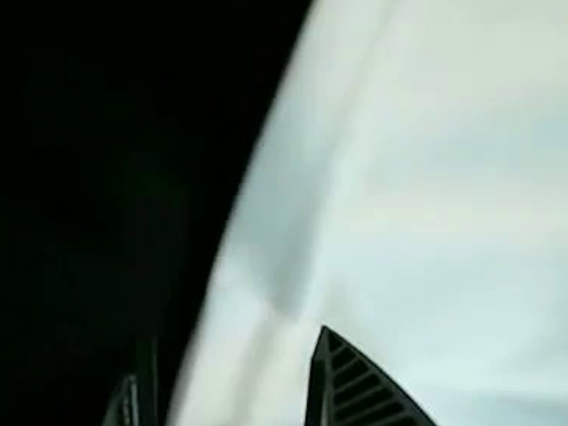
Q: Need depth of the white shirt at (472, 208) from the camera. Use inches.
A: 6.2 inches
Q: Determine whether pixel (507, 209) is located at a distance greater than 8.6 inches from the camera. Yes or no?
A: no
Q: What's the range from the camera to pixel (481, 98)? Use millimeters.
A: 156 millimeters
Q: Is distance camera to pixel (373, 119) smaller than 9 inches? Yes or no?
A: yes
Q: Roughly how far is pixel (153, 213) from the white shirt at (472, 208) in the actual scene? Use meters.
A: 0.071 meters
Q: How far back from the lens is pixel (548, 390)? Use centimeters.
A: 16.3 centimeters
